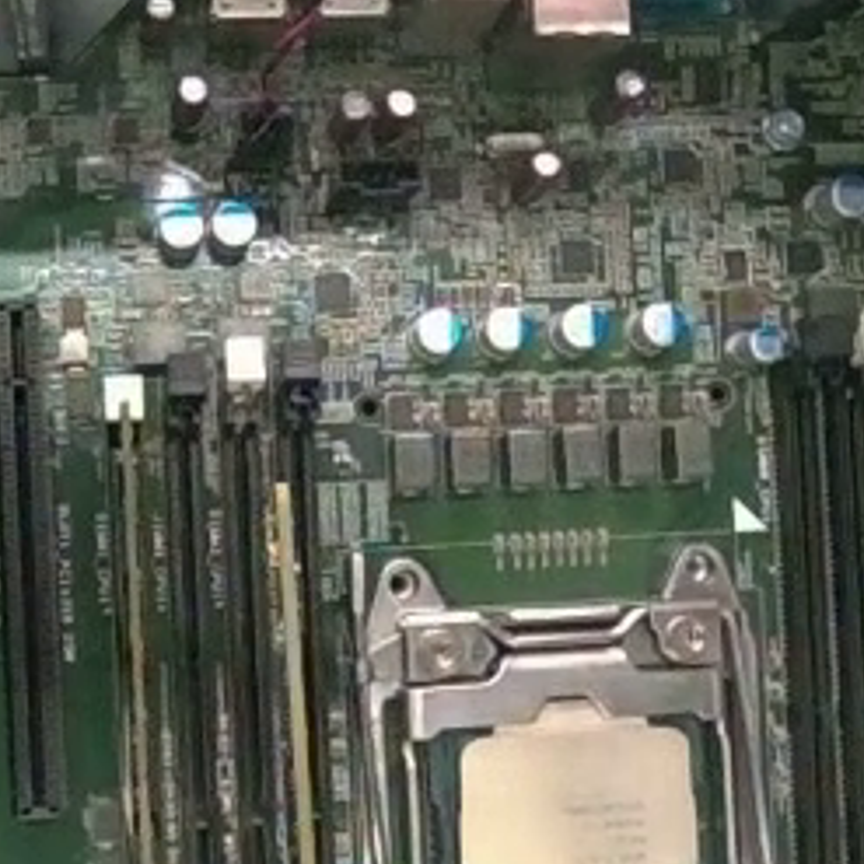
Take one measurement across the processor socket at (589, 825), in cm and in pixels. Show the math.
Physical size: about 7.6 cm
Endpoints: (361, 834), (767, 819)
Size in pixels = sqrt((767 - 361)^2 + (834 - 819)^2) = 406 px
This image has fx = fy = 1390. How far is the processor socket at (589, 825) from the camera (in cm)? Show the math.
Distance from the camera = focal length * physical size / size in pixels = 1390 * 7.6 / 406 = 26.0 cm
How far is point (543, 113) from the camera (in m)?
0.258
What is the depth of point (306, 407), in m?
0.239
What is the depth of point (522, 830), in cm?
24.8
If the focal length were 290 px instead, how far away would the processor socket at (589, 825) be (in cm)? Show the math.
Distance from the camera = focal length * physical size / size in pixels = 290 * 7.6 / 406 = 5.4 cm
